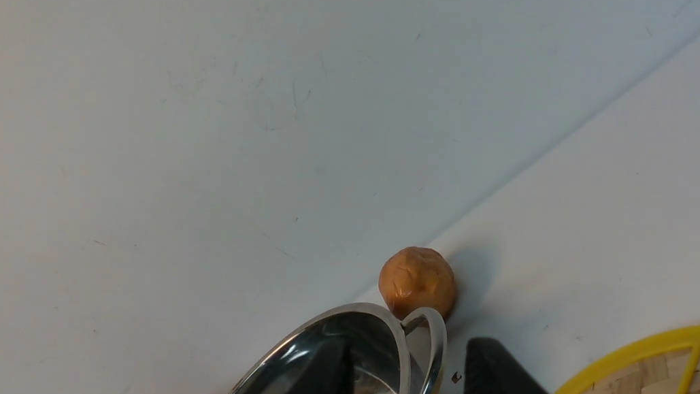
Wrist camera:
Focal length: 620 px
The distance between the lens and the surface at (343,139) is 60.3 cm.
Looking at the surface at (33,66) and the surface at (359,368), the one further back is the surface at (33,66).
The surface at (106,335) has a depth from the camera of 73.3 cm.
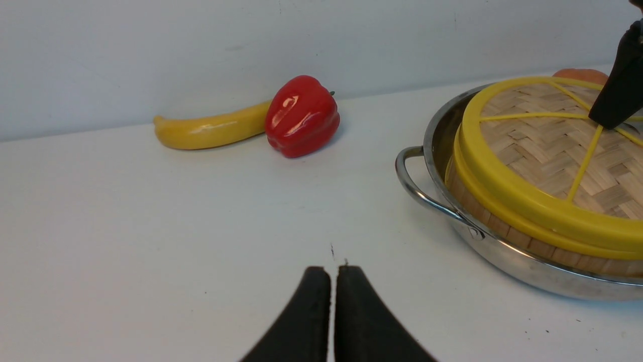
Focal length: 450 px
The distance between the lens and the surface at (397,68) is 61.4 cm.
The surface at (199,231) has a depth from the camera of 44.5 cm.
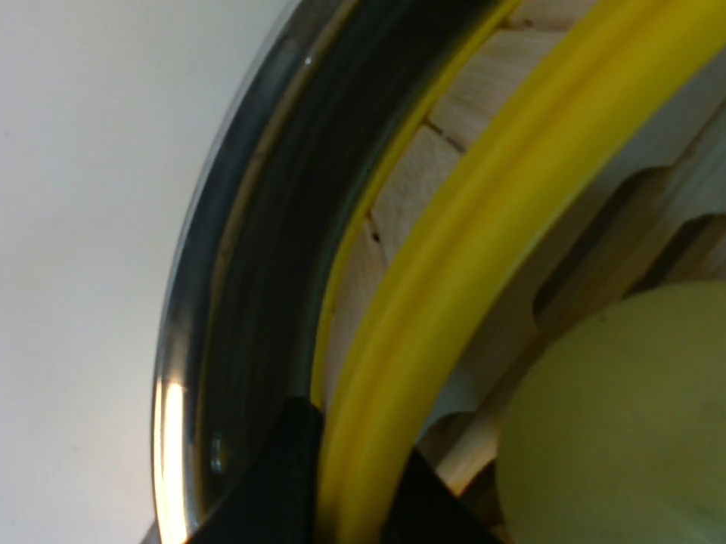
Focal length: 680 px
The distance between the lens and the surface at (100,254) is 17.1 cm.
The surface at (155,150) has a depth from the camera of 16.6 cm.
